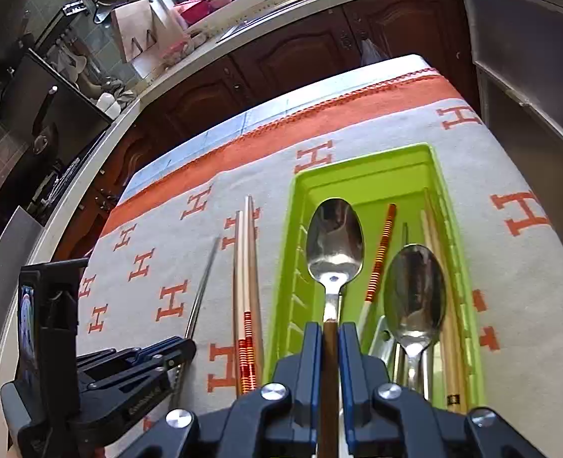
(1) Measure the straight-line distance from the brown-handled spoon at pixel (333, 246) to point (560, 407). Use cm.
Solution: 16 centimetres
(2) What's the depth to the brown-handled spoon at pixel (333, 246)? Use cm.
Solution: 14 centimetres
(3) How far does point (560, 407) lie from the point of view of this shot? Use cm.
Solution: 9 centimetres
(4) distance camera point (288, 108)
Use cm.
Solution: 48 centimetres
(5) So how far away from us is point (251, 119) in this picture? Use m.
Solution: 0.52 metres
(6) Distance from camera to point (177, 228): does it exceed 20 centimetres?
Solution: yes
